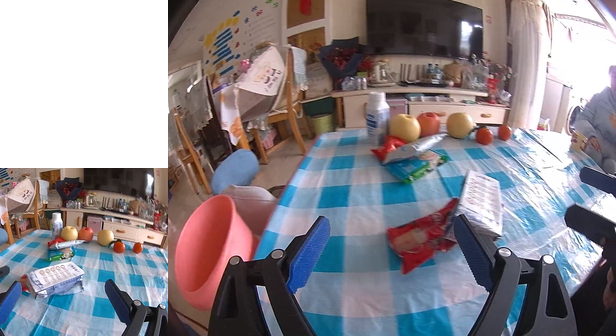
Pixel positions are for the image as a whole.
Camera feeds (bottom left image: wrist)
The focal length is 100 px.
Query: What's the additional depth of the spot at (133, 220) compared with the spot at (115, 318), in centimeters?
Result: 120.5
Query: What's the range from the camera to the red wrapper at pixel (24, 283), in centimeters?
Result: 24.0
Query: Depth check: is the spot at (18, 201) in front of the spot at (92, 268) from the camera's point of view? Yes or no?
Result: no
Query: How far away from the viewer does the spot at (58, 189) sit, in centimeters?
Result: 132.1
